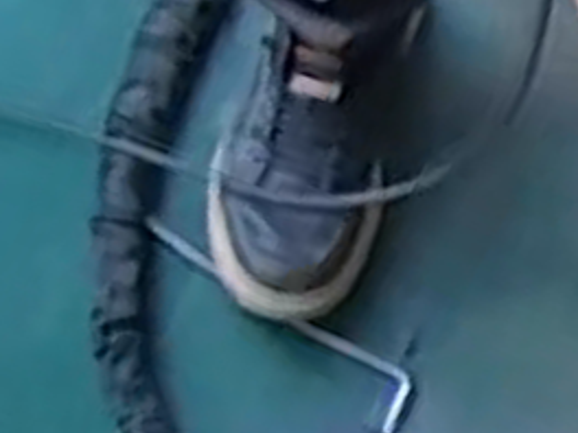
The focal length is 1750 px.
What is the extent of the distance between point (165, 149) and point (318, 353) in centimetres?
16.6

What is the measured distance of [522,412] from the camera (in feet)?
3.725

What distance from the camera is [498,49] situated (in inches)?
45.10

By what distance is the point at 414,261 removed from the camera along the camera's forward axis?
1.158 metres

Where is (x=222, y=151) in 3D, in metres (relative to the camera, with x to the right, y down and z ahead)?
(-0.043, -0.042, 1.129)

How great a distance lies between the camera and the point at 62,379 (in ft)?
3.642

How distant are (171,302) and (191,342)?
28 mm

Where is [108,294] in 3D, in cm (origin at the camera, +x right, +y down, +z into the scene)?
(-11.4, 4.9, 110.3)

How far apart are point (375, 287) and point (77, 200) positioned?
0.201m

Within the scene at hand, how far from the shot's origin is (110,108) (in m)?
1.152

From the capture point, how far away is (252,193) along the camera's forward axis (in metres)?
1.101

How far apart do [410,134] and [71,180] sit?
21.9 cm

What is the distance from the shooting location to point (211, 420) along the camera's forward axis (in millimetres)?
1085

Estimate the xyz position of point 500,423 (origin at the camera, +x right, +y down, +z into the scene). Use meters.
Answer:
(0.133, 0.131, 1.131)

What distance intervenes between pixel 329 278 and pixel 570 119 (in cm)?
20.9

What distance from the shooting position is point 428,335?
1145 mm

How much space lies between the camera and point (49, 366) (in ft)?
3.653

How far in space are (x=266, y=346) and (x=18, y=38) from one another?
266 mm
